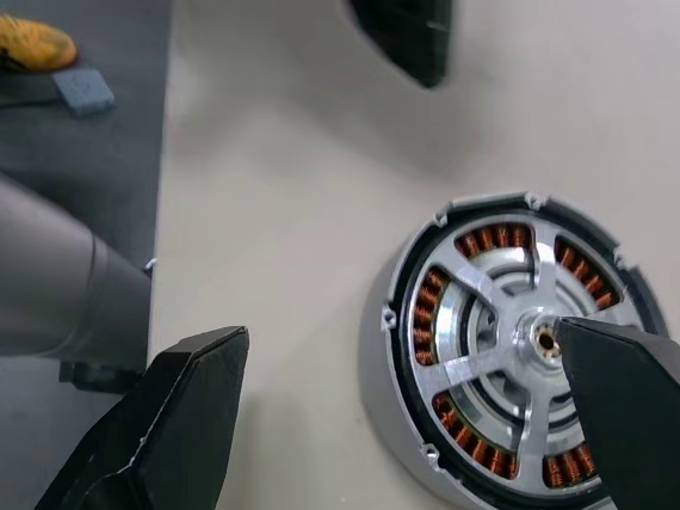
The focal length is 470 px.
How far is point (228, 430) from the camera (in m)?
0.090
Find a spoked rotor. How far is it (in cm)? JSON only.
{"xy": [523, 345], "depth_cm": 12.8}
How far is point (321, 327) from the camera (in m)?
0.147
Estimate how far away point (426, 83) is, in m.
0.139
